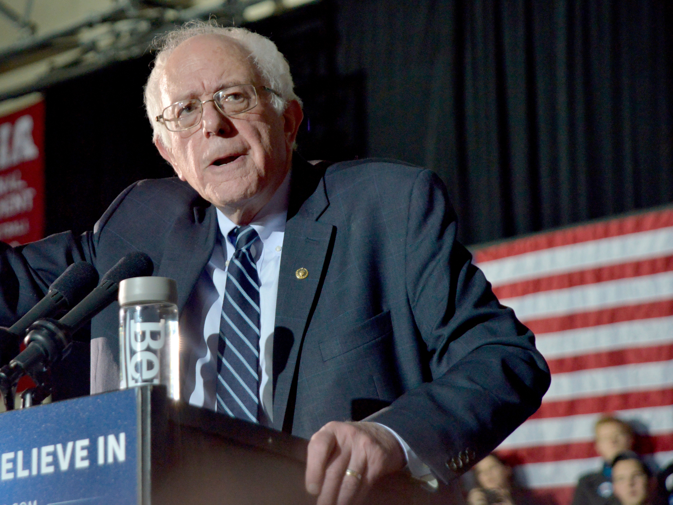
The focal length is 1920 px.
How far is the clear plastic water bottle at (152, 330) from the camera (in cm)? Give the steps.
Opposite edges: (167, 277), (170, 398)
True size ≈ 12.8 cm
Size in pixels = √((170 − 167)² + (398 − 277)²) = 121 px
Distance = focal length × true size ÷ size in pixels = 1920 × 12.8 ÷ 121 = 203.1 cm
